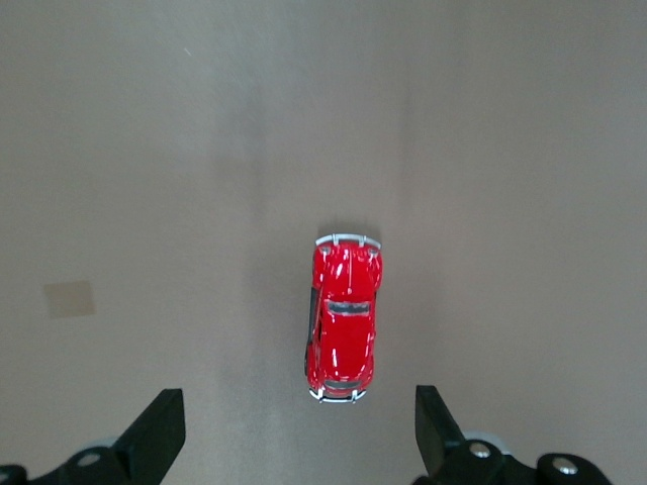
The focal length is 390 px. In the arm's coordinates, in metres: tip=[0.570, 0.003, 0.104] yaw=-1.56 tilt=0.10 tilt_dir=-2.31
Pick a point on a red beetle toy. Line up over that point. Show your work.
Red beetle toy: at (344, 318)
Where the gripper would land: (300, 315)
Offset right in the picture: about 0.025 m
Offset up in the picture: about 0.010 m
Picture right, in the arm's axes = (cos(yaw), sin(yaw)) = (cos(-1.56), sin(-1.56)) = (0.011, -1.000)
Picture up, in the arm's axes = (-sin(yaw), cos(yaw)) = (1.000, 0.011)
Move = offset right * picture right + offset up * picture up = 0.025 * (0.011, -1.000) + 0.010 * (1.000, 0.011) = (0.010, -0.025) m
Target = tip + move = (0.570, 0.003) + (0.010, -0.025) = (0.580, -0.022) m
Distance to move = sqrt(0.010^2 + (-0.025)^2) = 0.027 m
Lined up to begin with (within 0.02 m)? 0.027 >= 0.02, so no
